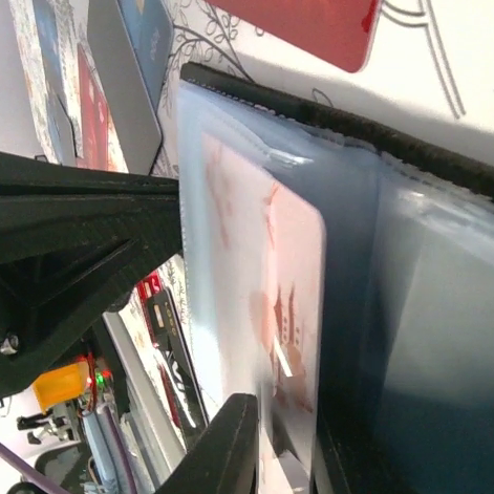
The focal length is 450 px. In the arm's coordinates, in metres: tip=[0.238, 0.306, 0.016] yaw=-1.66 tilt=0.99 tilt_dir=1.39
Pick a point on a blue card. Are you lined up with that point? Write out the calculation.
Blue card: pixel (150, 34)
Spot straight below the gripper: (290, 415)
Offset right in the picture ≈ -0.092 m
Offset up in the picture ≈ 0.081 m
Picture right, in the arm's axes = (cos(yaw), sin(yaw)) = (cos(-1.66), sin(-1.66)) = (-0.089, -0.996)
Picture up, in the arm's axes = (-sin(yaw), cos(yaw)) = (0.996, -0.089)
Move = offset right × picture right + offset up × picture up = -0.092 × (-0.089, -0.996) + 0.081 × (0.996, -0.089) = (0.089, 0.084) m
Target = tip + move = (0.238, 0.306) + (0.089, 0.084) = (0.327, 0.390) m
Length of the move = √(0.089² + 0.084²) = 0.122 m
Lined up (within 0.02 m)? 0.122 ≥ 0.02, so no
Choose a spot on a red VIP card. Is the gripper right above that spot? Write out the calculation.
Red VIP card: pixel (326, 26)
Spot straight below the gripper: (290, 415)
Offset right in the picture ≈ -0.001 m
Offset up in the picture ≈ 0.074 m
Picture right, in the arm's axes = (cos(yaw), sin(yaw)) = (cos(-1.66), sin(-1.66)) = (-0.089, -0.996)
Picture up, in the arm's axes = (-sin(yaw), cos(yaw)) = (0.996, -0.089)
Move = offset right × picture right + offset up × picture up = -0.001 × (-0.089, -0.996) + 0.074 × (0.996, -0.089) = (0.074, -0.006) m
Target = tip + move = (0.238, 0.306) + (0.074, -0.006) = (0.312, 0.300) m
Length of the move = √(0.074² + (-0.006)²) = 0.074 m
Lined up (within 0.02 m)? 0.074 ≥ 0.02, so no
